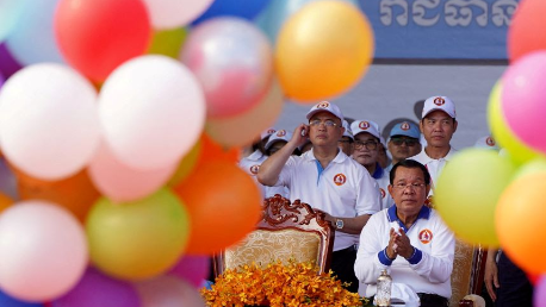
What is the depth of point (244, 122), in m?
8.54
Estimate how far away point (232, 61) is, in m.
7.92
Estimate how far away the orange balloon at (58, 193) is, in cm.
792.1
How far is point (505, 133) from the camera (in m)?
8.44
